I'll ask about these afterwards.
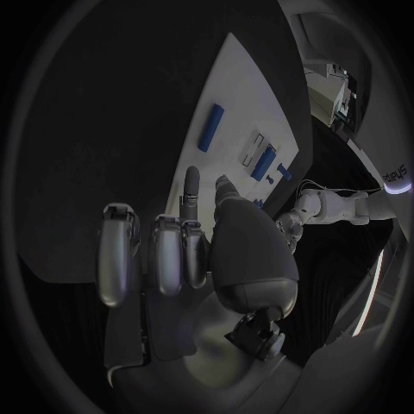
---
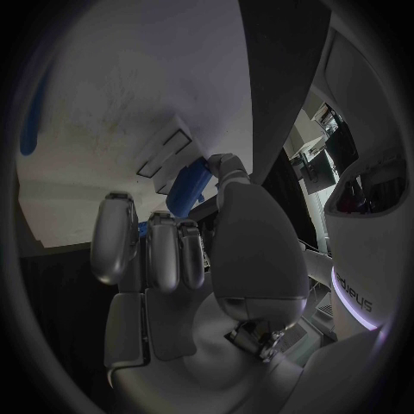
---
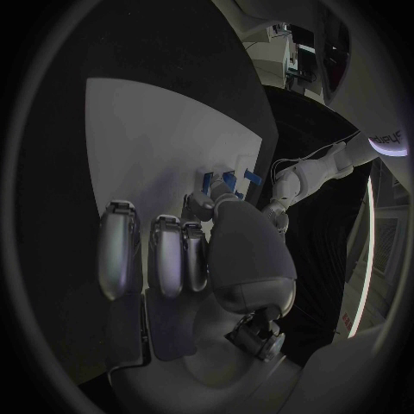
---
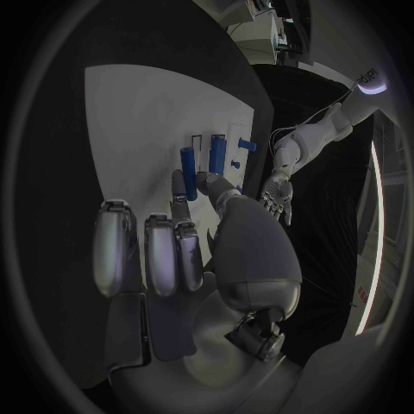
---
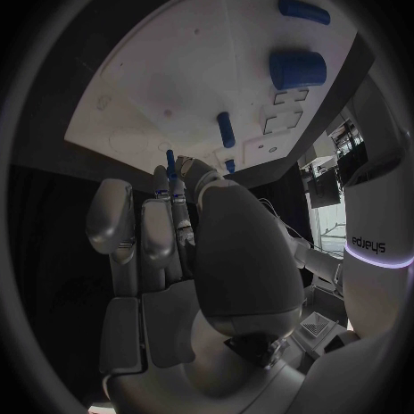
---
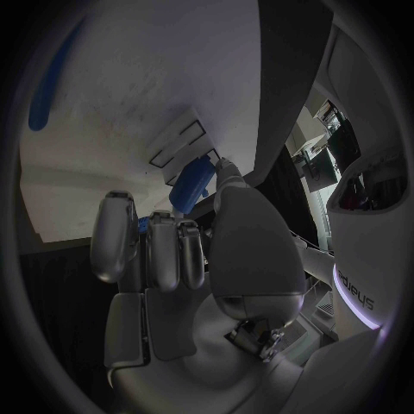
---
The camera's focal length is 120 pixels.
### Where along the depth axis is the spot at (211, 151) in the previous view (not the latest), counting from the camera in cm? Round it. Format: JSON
{"estimate_cm": 24}

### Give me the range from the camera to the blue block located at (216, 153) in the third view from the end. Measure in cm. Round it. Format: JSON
{"estimate_cm": 17}

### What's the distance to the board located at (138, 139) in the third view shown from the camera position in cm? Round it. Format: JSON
{"estimate_cm": 8}

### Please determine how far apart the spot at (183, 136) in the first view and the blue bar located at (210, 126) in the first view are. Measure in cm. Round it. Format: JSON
{"estimate_cm": 4}

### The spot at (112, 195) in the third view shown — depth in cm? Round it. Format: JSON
{"estimate_cm": 8}

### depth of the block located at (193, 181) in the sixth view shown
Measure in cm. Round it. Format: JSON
{"estimate_cm": 12}

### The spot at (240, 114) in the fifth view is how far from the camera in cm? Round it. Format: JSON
{"estimate_cm": 16}

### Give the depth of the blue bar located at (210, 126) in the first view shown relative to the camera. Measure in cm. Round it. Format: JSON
{"estimate_cm": 13}

